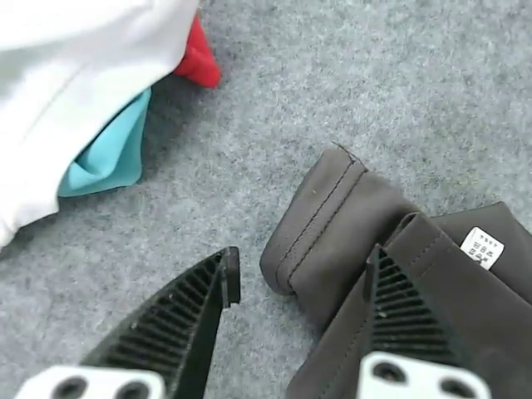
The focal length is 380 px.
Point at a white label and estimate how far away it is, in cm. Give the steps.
Pixel: (481, 247)
Opposite edges: (466, 237), (497, 258)
Size in pixels = √((497 - 466)² + (258 - 237)²) = 37 px
True size ≈ 1.5 cm
Depth = focal length · true size / size in pixels = 380 · 1.5 / 37 = 15.4 cm
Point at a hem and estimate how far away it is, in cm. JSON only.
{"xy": [321, 209], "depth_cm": 15.6}
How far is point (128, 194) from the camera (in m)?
0.162
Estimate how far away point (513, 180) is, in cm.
17.6
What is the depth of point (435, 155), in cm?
17.3
